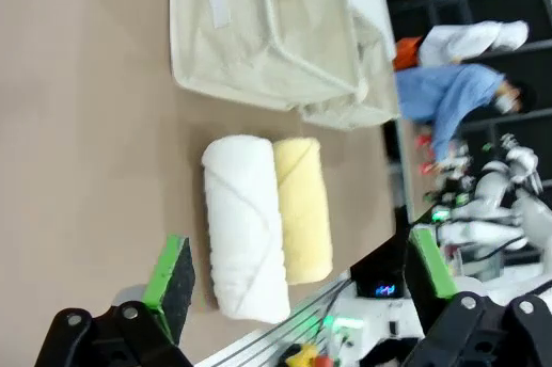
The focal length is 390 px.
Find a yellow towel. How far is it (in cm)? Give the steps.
Pixel: (302, 200)
Edge pixels: (297, 139), (311, 281)
Size in pixels = sqrt((311 - 297)^2 + (281 - 139)^2) = 143 px
True size: about 20.5 cm
Depth = focal length * true size / size in pixels = 390 * 20.5 / 143 = 55.9 cm
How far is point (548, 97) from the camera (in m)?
3.37
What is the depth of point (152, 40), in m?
0.40
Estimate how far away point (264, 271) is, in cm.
40.1
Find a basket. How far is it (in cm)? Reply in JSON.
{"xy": [265, 37], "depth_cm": 37.9}
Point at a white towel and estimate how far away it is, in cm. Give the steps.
Pixel: (241, 186)
Edge pixels: (235, 135), (253, 319)
Size in pixels = sqrt((253 - 235)^2 + (319 - 135)^2) = 185 px
True size: about 20.5 cm
Depth = focal length * true size / size in pixels = 390 * 20.5 / 185 = 43.2 cm
